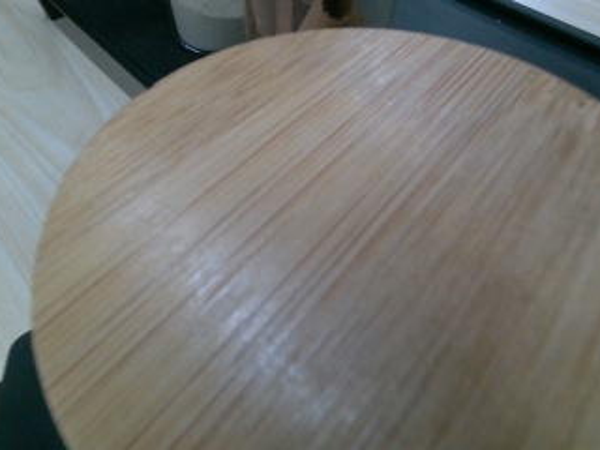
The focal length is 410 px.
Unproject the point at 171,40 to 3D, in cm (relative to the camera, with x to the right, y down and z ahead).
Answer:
(-7.3, -10.6, 23.1)

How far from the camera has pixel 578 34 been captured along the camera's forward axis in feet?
0.756

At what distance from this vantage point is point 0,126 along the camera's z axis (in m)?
0.214

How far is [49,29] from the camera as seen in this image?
26.1 centimetres

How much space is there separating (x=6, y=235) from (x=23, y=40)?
0.151 m

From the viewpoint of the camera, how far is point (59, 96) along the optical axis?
0.741 feet

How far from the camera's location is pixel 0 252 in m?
0.173

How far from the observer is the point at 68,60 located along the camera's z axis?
0.243 metres

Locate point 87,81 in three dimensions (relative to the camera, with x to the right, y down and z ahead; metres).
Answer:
(-0.122, -0.082, 0.232)

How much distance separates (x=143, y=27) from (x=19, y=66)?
7.8cm

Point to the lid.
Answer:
(370, 244)

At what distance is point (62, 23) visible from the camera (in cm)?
26.2

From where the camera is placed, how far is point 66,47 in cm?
24.9
